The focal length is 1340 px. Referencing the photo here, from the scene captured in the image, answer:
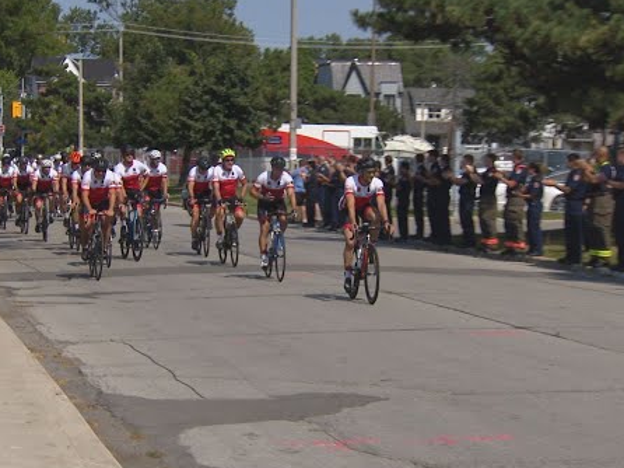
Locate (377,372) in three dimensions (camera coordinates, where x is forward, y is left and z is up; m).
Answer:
(12.24, -0.59, -1.25)

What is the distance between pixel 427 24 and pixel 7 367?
19241mm

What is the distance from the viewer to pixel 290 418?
1023 cm

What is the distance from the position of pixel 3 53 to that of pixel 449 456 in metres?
27.6

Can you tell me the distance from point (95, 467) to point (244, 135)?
55855mm

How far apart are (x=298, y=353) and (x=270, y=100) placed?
59.9 metres

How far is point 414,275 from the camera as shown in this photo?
22317 mm

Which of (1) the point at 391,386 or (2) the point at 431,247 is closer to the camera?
(1) the point at 391,386

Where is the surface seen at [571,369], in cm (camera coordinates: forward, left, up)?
(1241, -238, -124)

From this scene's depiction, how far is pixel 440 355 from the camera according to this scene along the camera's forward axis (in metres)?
13.2

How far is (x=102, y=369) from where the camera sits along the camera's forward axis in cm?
1258

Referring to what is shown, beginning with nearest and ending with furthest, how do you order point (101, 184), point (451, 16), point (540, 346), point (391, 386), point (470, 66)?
point (391, 386) < point (540, 346) < point (101, 184) < point (451, 16) < point (470, 66)

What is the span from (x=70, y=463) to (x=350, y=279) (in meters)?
9.88

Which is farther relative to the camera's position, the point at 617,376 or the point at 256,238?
the point at 256,238

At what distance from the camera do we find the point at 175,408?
1065cm

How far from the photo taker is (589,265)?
2370 centimetres

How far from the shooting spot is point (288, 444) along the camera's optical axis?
9243mm

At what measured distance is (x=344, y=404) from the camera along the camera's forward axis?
1077 centimetres

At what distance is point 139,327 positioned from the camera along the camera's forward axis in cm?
1537

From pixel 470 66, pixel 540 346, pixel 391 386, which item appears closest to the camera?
pixel 391 386

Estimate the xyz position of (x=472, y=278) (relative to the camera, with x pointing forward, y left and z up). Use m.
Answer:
(21.99, -2.61, -0.72)

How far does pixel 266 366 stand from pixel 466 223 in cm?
1756

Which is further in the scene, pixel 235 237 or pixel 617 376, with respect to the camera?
pixel 235 237
